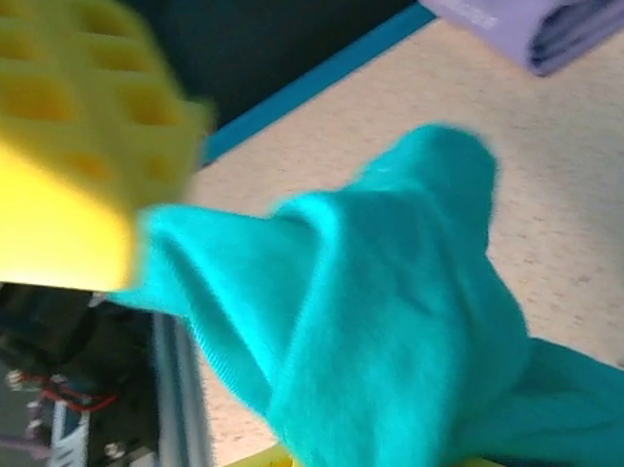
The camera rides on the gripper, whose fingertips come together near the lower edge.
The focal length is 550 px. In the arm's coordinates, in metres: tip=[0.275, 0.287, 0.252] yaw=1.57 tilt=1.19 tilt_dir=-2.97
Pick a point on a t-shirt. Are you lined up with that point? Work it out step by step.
T-shirt: pixel (377, 341)
Going straight down, the gripper lands at: (359, 464)
Error right in the image ≈ 0.015 m
Error up in the image ≈ 0.006 m
Image right, in the arm's axes = (cos(yaw), sin(yaw)) = (cos(1.57), sin(1.57)) = (0.001, 1.000)
Image up, in the arm's axes = (-sin(yaw), cos(yaw)) = (-1.000, 0.001)
Move = error right × image right + error up × image up = 0.015 × (0.001, 1.000) + 0.006 × (-1.000, 0.001) = (-0.006, 0.015) m
Target = tip + move = (0.275, 0.287) + (-0.006, 0.015) = (0.269, 0.302) m
Length of the move = √((-0.006)² + 0.015²) = 0.016 m
Lined up (within 0.02 m)? 0.016 < 0.02, so yes
